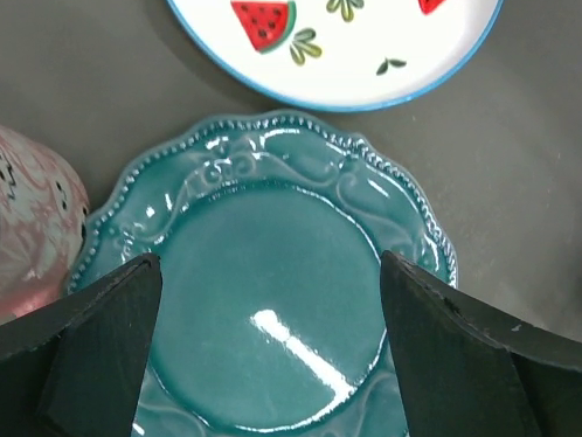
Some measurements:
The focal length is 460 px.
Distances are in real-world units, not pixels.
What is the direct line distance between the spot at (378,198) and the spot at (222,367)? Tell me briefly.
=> That's roughly 0.124 m.
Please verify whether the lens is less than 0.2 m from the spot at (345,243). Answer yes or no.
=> no
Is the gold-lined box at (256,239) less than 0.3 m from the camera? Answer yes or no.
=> The camera can't see the gold-lined box from here.
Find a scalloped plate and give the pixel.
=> (271,311)
